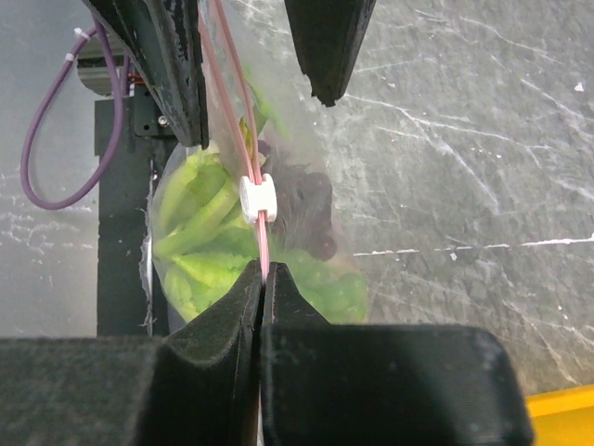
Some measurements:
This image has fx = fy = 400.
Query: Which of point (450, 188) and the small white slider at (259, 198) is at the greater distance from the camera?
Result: point (450, 188)
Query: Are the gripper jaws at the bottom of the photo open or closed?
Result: The jaws at the bottom are closed, or very nearly so.
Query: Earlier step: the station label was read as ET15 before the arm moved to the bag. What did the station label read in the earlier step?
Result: ET15
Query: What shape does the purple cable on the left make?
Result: A curved loop
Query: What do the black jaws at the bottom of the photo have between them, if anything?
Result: Thin pink cord
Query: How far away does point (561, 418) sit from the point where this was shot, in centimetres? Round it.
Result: 41 centimeters
